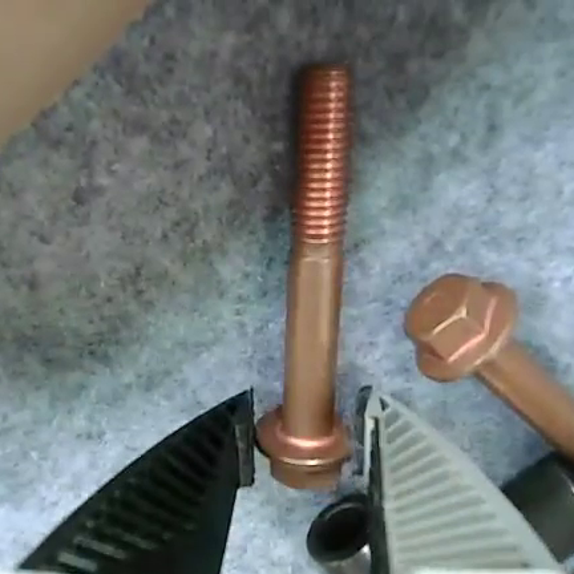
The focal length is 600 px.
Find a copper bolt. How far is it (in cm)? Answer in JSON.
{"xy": [318, 266], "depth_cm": 10.0}
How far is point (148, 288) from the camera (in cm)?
11.2
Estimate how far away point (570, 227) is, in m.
0.106
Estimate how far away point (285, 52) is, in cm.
9.5
